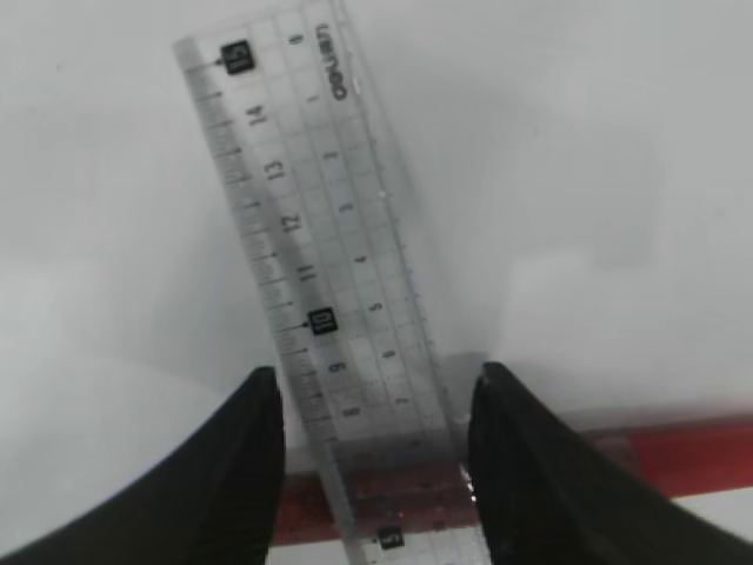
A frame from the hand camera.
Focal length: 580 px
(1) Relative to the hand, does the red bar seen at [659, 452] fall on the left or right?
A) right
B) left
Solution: A
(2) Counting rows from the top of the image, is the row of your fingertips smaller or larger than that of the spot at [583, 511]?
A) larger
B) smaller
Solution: B
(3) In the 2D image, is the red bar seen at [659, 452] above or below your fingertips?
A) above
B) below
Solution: B
